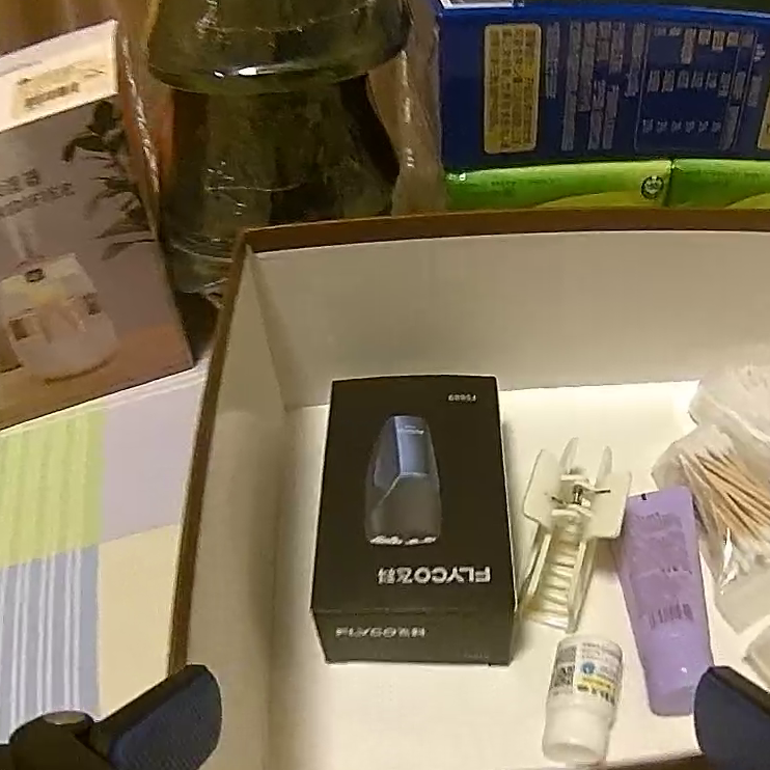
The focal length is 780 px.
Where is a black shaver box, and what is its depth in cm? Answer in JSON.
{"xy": [412, 522], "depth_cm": 31.5}
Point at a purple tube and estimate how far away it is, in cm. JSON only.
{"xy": [665, 600], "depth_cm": 31.8}
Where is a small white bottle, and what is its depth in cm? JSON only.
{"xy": [582, 693], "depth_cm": 29.1}
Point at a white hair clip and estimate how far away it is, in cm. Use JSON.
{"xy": [561, 543], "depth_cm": 34.9}
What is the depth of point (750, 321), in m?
0.388
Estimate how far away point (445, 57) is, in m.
0.339
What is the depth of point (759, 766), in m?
0.110
